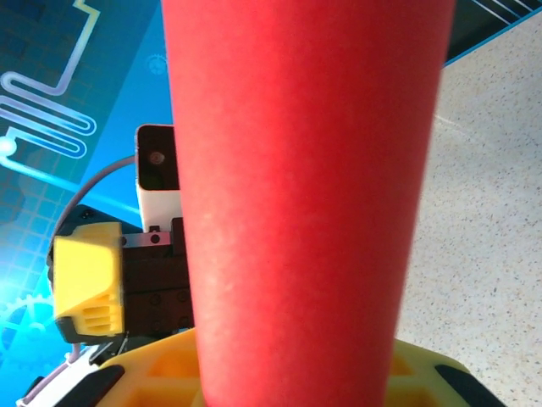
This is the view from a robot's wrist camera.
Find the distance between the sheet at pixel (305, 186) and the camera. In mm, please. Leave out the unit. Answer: 43
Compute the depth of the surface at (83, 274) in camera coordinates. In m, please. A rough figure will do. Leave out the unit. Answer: 0.13
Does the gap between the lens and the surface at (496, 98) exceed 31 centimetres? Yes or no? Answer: Yes.
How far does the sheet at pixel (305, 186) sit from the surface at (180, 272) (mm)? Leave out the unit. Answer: 177
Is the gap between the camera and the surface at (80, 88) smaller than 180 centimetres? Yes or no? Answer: Yes.
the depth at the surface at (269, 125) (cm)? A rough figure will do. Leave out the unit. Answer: 4
